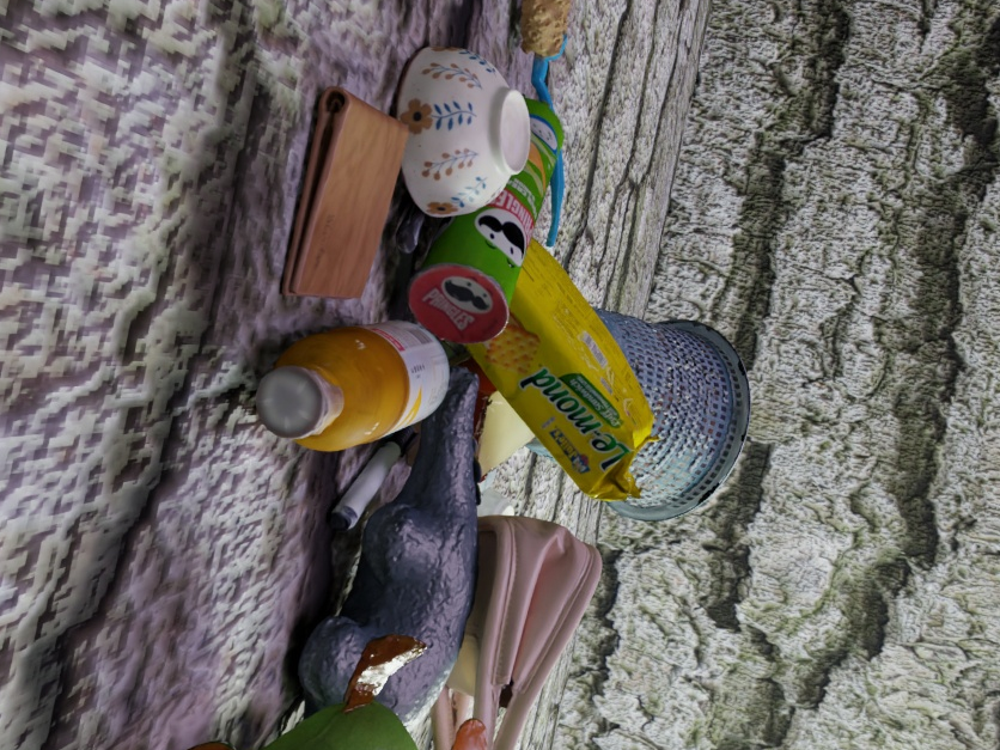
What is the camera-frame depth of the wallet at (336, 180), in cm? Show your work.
Edge pixels: (365, 102), (325, 298)
Physical size parallel to the image plane ≈ 11.5 cm
Size in the image = √((365 − 325)² + (298 − 102)²) = 200 px
Focal length ≈ 1100 px
Distance = focal length × physical size / size in the image = 1100 × 11.5 / 200 = 63.2 cm
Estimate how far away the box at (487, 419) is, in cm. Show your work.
Edge pixels: (410, 463), (499, 392)
Physical size parallel to the image plane ≈ 9.9 cm
Size in the image = √((499 − 410)² + (463 − 392)²) = 114 px
Distance = focal length × physical size / size in the image = 1100 × 9.9 / 114 = 95.5 cm
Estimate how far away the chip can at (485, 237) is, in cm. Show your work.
Edge pixels: (559, 121), (436, 338)
Physical size parallel to the image plane ≈ 18.9 cm
Size in the image = √((559 − 436)² + (338 − 121)²) = 249 px
Distance = focal length × physical size / size in the image = 1100 × 18.9 / 249 = 83.5 cm
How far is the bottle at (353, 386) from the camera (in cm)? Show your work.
Edge pixels: (256, 411), (448, 359)
Physical size parallel to the image plane ≈ 11.4 cm
Size in the image = √((448 − 256)² + (411 − 359)²) = 199 px
Distance = focal length × physical size / size in the image = 1100 × 11.4 / 199 = 63.0 cm
